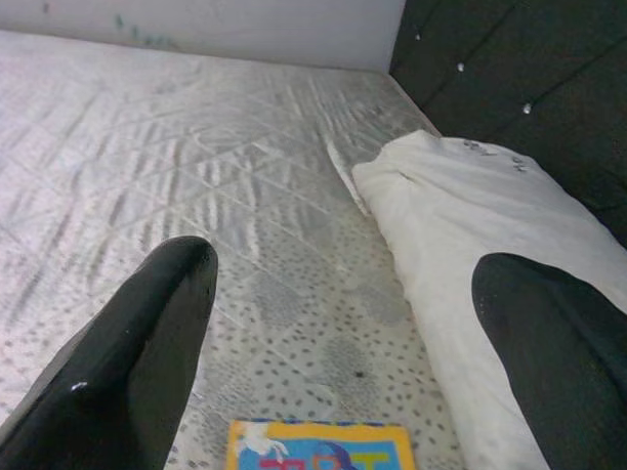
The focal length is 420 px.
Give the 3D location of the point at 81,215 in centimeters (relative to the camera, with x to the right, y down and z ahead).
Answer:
(-34.3, -2.9, 61.1)

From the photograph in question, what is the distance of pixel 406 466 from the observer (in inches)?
16.15

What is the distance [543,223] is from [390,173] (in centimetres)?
24.2

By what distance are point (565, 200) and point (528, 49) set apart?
1.214 ft

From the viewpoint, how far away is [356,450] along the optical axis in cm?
41.6

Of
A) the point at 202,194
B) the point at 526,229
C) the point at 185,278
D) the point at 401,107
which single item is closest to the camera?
the point at 185,278

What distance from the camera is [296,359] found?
1.612 feet

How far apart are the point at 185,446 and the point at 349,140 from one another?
0.734 metres

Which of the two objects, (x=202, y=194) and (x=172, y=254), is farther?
(x=202, y=194)

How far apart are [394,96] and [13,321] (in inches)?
42.12

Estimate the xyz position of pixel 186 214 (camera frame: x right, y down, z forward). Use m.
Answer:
(-0.201, -0.032, 0.658)

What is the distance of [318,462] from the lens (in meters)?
0.402

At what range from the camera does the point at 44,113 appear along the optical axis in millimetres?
818

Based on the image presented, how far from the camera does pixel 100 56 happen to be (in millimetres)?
1087

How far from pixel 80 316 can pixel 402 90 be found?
1.079m

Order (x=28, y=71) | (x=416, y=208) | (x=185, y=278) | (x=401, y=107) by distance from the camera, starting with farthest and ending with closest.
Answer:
(x=401, y=107) > (x=28, y=71) > (x=416, y=208) > (x=185, y=278)

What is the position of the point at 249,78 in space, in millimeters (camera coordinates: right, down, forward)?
(-177, -433, 1142)

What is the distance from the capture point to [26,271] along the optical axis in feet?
1.700

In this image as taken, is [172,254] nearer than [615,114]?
Yes

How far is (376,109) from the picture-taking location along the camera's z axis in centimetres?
112.0

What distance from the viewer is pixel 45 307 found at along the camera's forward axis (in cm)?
48.4

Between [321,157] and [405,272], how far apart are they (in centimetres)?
41.7

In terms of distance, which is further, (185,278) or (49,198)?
(49,198)
